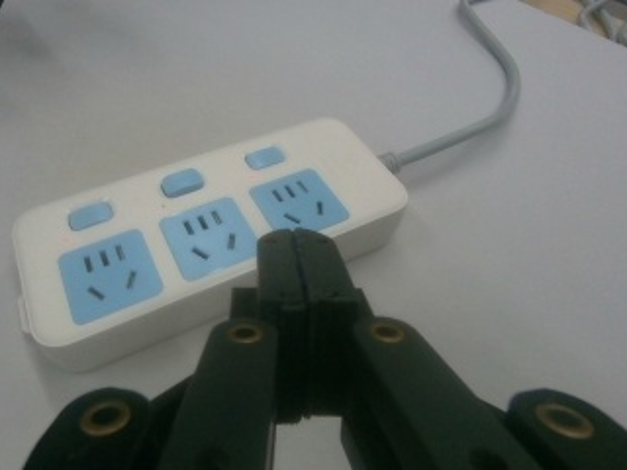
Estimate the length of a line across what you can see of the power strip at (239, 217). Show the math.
True size ≈ 16.7 cm
Endpoints: (20, 305), (379, 162)
Size in the image = √((379 - 20)² + (305 - 162)²) = 386 px
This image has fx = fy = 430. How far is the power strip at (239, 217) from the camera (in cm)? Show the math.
Depth = focal length · true size / size in the image = 430 · 16.7 / 386 = 18.6 cm
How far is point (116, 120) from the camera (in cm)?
26.5
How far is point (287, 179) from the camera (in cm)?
19.8
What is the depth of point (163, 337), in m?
0.177
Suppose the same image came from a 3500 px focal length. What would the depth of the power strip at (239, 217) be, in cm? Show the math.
Depth = focal length · true size / size in the image = 3500 · 16.7 / 386 = 151.4 cm
